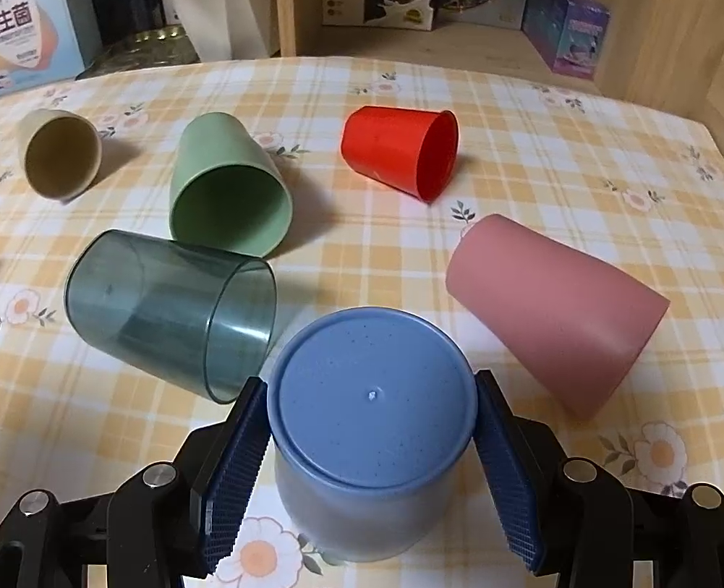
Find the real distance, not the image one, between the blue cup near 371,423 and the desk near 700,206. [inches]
16.1
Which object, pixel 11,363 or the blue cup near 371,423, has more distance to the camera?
pixel 11,363
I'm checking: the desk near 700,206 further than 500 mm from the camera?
no
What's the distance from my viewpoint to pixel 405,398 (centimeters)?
10.6
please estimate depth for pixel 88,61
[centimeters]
53.9
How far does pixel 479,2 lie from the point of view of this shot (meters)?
0.609
